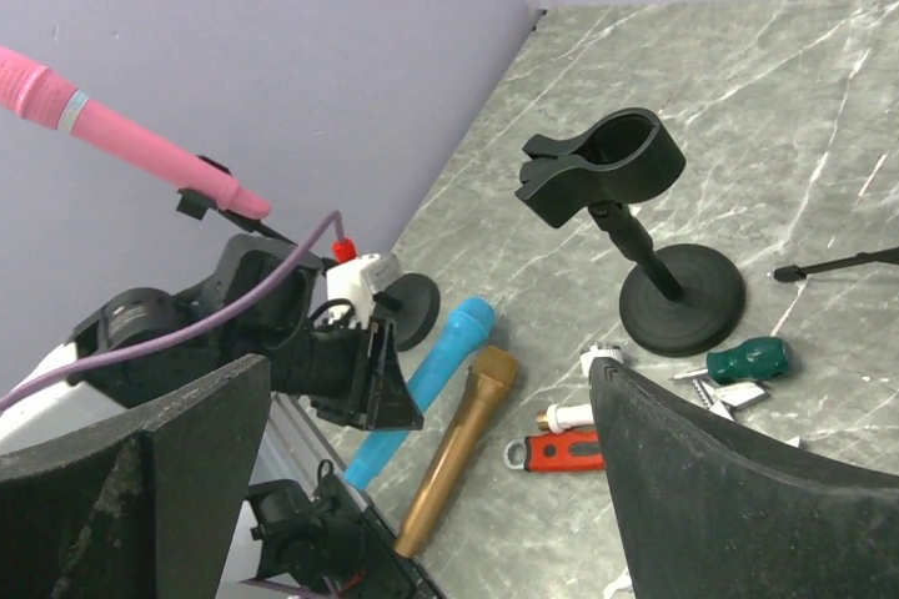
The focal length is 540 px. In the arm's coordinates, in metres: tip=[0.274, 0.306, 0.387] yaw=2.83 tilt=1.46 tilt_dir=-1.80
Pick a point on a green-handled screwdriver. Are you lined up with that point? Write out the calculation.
Green-handled screwdriver: at (756, 361)
Spot straight below the gripper: (748, 534)
Error right in the picture ≈ 0.043 m
Error up in the picture ≈ 0.117 m
Picture right, in the arm's axes = (cos(yaw), sin(yaw)) = (cos(2.83), sin(2.83)) = (-0.952, 0.307)
Picture up, in the arm's axes = (-sin(yaw), cos(yaw)) = (-0.307, -0.952)
Move = error right · picture right + error up · picture up = 0.043 · (-0.952, 0.307) + 0.117 · (-0.307, -0.952) = (-0.077, -0.098) m
Target = tip + move = (0.274, 0.306) + (-0.077, -0.098) = (0.197, 0.208) m
Length of the move = √((-0.077)² + (-0.098)²) = 0.125 m
Lined up (within 0.02 m)? 0.125 ≥ 0.02, so no
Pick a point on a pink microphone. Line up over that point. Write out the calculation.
Pink microphone: at (16, 81)
Spot straight below the gripper: (748, 534)
Error right in the picture ≈ -0.326 m
Error up in the picture ≈ 0.288 m
Picture right, in the arm's axes = (cos(yaw), sin(yaw)) = (cos(2.83), sin(2.83)) = (-0.952, 0.307)
Picture up, in the arm's axes = (-sin(yaw), cos(yaw)) = (-0.307, -0.952)
Move = error right · picture right + error up · picture up = -0.326 · (-0.952, 0.307) + 0.288 · (-0.307, -0.952) = (0.222, -0.374) m
Target = tip + move = (0.274, 0.306) + (0.222, -0.374) = (0.496, -0.068) m
Length of the move = √(0.222² + (-0.374)²) = 0.435 m
Lined up before the move (within 0.02 m)? 0.435 ≥ 0.02, so no
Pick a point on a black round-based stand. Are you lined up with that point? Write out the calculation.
Black round-based stand: at (678, 327)
Spot straight below the gripper: (748, 534)
Error right in the picture ≈ -0.009 m
Error up in the picture ≈ 0.169 m
Picture right, in the arm's axes = (cos(yaw), sin(yaw)) = (cos(2.83), sin(2.83)) = (-0.952, 0.307)
Picture up, in the arm's axes = (-sin(yaw), cos(yaw)) = (-0.307, -0.952)
Move = error right · picture right + error up · picture up = -0.009 · (-0.952, 0.307) + 0.169 · (-0.307, -0.952) = (-0.043, -0.164) m
Target = tip + move = (0.274, 0.306) + (-0.043, -0.164) = (0.231, 0.142) m
Length of the move = √((-0.043)² + (-0.164)²) = 0.170 m
Lined up (within 0.02 m)? 0.170 ≥ 0.02, so no
